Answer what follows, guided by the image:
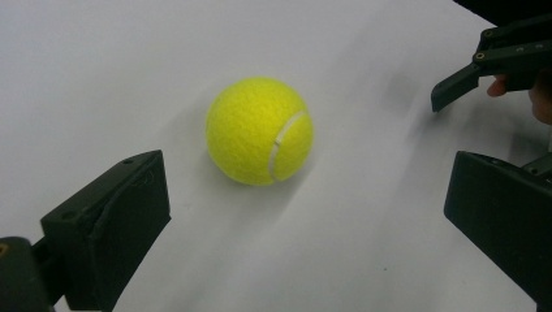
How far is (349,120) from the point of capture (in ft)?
0.797

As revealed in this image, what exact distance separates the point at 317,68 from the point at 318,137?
2.88 inches

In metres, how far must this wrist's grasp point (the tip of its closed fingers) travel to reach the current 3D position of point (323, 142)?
0.120

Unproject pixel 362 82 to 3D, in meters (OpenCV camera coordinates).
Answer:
(0.081, -0.069, 0.265)

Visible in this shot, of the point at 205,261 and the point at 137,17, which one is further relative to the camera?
the point at 137,17

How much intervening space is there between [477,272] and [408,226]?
60 millimetres

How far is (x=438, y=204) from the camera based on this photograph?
0.741 ft

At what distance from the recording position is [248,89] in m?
0.153

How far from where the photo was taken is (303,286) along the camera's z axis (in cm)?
17.7

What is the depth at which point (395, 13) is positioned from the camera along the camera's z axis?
0.320 metres

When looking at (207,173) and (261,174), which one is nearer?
(261,174)

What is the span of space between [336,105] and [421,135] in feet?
0.269

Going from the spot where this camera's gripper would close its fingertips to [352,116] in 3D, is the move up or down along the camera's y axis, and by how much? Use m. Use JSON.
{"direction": "up", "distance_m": 0.037}

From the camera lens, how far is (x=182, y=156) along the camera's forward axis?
195 mm

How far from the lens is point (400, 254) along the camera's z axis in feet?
0.658

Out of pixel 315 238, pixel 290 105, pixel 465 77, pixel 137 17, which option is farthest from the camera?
pixel 137 17

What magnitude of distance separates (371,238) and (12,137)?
246 millimetres

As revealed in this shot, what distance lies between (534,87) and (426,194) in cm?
12.2

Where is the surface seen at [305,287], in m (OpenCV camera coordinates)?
(0.018, 0.083, 0.177)

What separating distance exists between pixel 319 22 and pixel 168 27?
14.6 cm

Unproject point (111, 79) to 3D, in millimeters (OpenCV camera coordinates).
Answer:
(-122, -57, 208)

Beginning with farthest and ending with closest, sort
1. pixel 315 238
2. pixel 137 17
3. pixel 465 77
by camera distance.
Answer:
pixel 137 17 → pixel 465 77 → pixel 315 238

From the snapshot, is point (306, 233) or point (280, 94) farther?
point (306, 233)

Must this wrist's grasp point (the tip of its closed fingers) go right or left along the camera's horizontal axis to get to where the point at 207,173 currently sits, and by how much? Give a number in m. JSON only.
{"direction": "left", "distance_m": 0.057}

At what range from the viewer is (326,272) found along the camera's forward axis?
184 mm

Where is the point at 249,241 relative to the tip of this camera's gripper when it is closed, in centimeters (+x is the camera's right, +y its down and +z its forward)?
(-2.7, 5.3, 7.0)

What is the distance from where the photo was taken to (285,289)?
0.571ft
